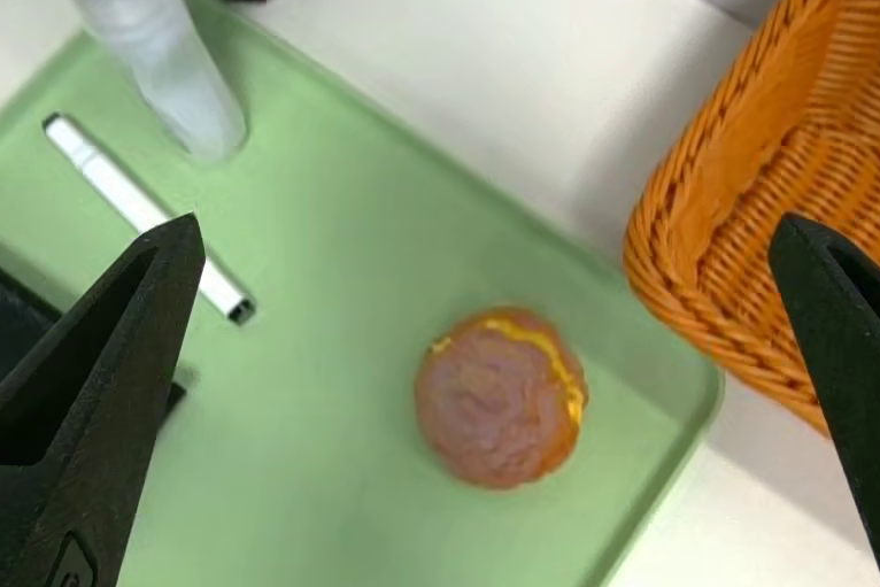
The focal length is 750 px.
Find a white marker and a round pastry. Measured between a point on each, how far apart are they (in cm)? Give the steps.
White marker: at (94, 163), depth ≈ 37.4 cm
Round pastry: at (498, 387), depth ≈ 29.3 cm
Gap in the image plane ≈ 21.8 cm
Depth gap = 37.4 − 29.3 = 8.1 cm
Total distance = √(gap in the image plane² + depth gap²) = √(21.8² + 8.1²) = 23.3 cm
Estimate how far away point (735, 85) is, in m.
0.301
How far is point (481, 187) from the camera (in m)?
0.374
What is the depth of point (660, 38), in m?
0.406
